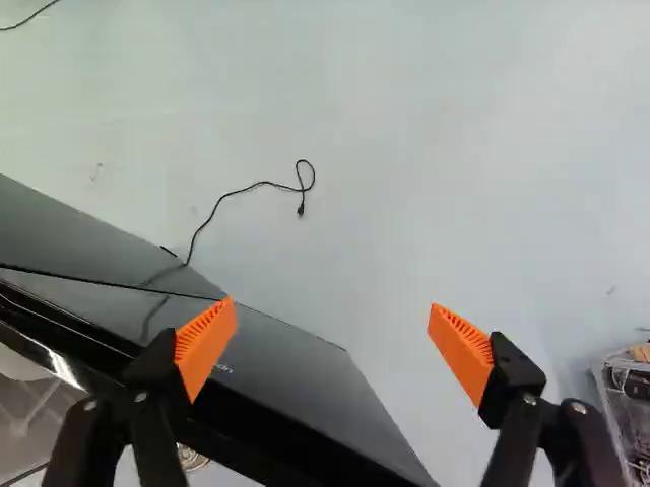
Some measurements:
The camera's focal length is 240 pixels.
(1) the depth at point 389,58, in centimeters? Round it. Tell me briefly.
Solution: Looking through the camera, point 389,58 is about 131 centimeters away.
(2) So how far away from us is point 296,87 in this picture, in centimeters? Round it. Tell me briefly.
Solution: Relative to the camera, point 296,87 sits at a depth of 126 centimeters.
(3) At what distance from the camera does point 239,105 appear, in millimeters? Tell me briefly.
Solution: In camera coordinates, point 239,105 has a depth of 1223 millimeters.
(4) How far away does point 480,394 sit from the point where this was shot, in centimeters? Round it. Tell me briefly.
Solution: From where the picture was taken, point 480,394 is about 12 centimeters away.
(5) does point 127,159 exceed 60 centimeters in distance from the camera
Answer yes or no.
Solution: yes
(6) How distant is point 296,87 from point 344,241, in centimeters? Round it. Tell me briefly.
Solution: The segment joining point 344,241 and point 296,87 has a length of 88 centimeters.
